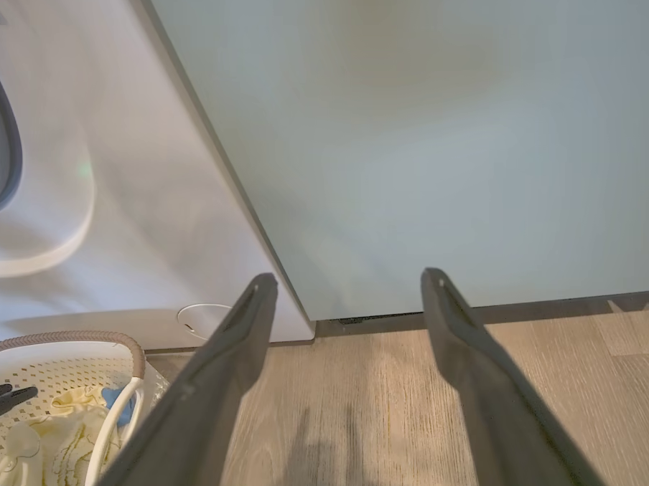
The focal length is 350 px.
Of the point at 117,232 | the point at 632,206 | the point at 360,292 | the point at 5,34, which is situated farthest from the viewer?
the point at 360,292

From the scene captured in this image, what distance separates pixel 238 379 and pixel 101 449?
1.093 feet

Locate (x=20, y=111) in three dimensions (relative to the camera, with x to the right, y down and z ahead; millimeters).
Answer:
(-234, -101, 272)

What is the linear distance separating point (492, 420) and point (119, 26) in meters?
0.26

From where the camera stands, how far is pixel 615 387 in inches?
15.19

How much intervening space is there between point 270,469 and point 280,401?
0.264 feet

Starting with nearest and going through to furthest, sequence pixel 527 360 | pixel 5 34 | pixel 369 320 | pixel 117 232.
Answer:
pixel 5 34 < pixel 117 232 < pixel 527 360 < pixel 369 320

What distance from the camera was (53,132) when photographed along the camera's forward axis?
0.924 ft

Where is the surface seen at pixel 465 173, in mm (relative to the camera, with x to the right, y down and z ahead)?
(109, -53, 262)

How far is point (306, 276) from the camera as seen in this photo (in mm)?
375

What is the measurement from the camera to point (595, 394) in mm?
388

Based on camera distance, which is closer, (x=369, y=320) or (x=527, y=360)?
(x=527, y=360)

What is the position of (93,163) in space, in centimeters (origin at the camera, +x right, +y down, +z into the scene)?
(-18.0, -6.2, 28.0)

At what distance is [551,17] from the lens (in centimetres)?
17.8

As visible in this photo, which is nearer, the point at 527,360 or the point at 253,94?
the point at 253,94

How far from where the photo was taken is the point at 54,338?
1.469 ft

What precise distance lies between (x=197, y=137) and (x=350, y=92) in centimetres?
11.5

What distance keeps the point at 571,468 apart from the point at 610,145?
0.27 metres

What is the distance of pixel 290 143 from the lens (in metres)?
0.25

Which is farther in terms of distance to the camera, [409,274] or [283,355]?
[283,355]

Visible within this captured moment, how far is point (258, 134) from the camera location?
0.25m

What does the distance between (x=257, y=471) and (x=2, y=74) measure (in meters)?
0.46

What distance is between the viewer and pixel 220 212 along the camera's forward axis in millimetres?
312
